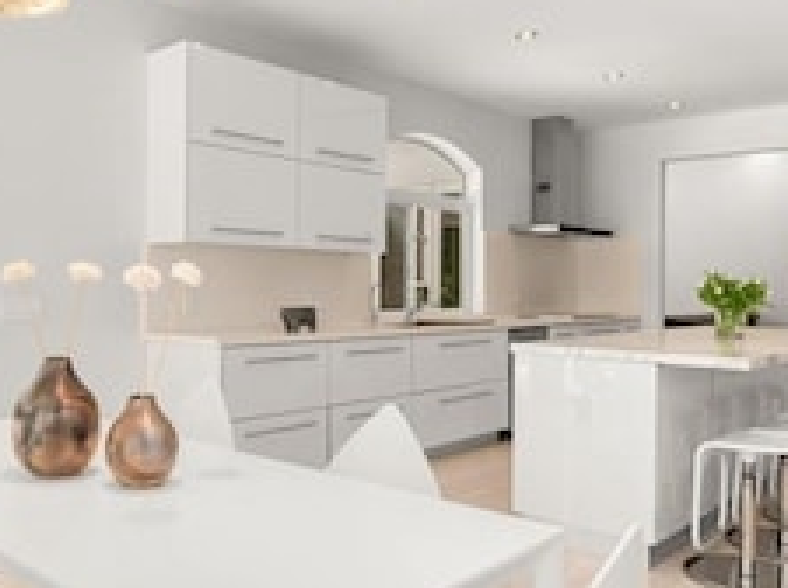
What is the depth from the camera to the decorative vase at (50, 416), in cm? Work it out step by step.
Edges: (55, 354), (55, 479)
Physical size across the view ≈ 27.5 cm
Size in pixels = 479 - 354 = 125 px
Focal length ≈ 890 px
Depth = focal length * physical size / size in pixels = 890 * 27.5 / 125 = 195.8 cm
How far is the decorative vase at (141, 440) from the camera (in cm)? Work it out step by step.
Edges: (141, 391), (141, 490)
Physical size across the view ≈ 20.8 cm
Size in pixels = 490 - 391 = 99 px
Depth = focal length * physical size / size in pixels = 890 * 20.8 / 99 = 187.0 cm
